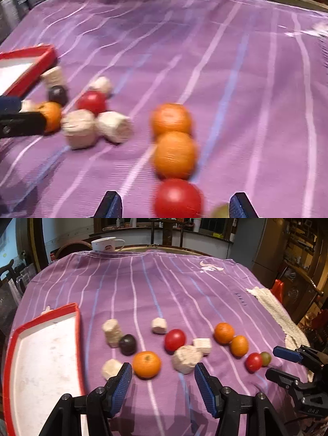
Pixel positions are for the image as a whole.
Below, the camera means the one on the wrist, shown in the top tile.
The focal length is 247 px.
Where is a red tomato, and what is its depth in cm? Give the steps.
Pixel: (177, 203)
Endpoints: (152, 203), (204, 203)
Size in pixels = 204 - 152 = 52 px
True size: about 3.3 cm
Distance from the camera = focal length * true size / size in pixels = 247 * 3.3 / 52 = 15.7 cm
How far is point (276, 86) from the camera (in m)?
0.254
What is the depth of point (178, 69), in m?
0.298
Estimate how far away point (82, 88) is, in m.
0.295
